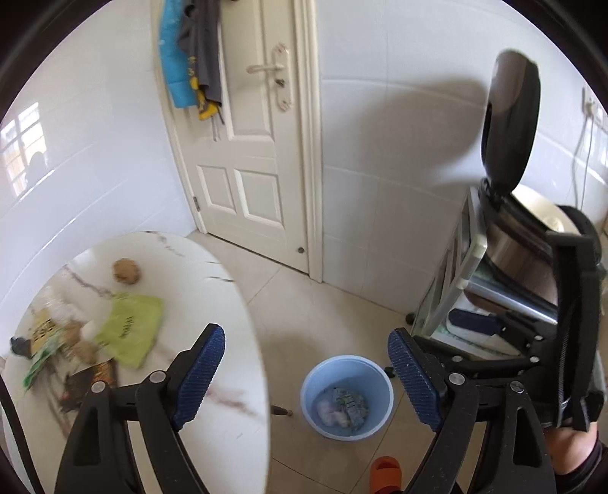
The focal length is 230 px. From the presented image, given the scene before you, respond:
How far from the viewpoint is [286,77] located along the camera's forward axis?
22.82 inches

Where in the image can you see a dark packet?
[89, 381]

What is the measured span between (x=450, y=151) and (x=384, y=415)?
0.71 metres

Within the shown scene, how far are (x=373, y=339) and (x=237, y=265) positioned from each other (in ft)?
2.66

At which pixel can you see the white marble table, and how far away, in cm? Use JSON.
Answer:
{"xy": [197, 289], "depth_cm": 24.3}

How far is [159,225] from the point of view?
1.28 m

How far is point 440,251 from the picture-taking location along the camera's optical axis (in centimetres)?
70.9

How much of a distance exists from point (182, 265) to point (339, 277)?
2.825 feet

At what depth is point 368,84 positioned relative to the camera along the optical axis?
0.49 meters

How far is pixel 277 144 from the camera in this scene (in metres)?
0.79

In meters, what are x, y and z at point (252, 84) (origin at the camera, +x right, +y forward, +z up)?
(-0.197, 0.660, 0.642)

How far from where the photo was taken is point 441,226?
654 mm

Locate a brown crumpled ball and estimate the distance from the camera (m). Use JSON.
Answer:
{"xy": [127, 271], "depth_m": 0.245}

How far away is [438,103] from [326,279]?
34.68 inches

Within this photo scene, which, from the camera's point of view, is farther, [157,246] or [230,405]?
[157,246]

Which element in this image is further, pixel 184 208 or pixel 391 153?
pixel 184 208

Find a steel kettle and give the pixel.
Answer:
[513,213]

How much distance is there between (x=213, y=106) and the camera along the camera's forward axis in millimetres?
742

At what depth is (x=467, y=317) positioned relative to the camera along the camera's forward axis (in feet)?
0.64

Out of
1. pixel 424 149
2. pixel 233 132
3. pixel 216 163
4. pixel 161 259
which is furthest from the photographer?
pixel 216 163

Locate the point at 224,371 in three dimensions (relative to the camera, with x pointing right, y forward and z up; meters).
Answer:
(-0.068, 0.176, -0.086)

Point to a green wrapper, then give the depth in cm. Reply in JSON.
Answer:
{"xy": [131, 328], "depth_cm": 18.7}

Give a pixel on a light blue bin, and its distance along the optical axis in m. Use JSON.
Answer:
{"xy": [346, 395], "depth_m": 0.728}
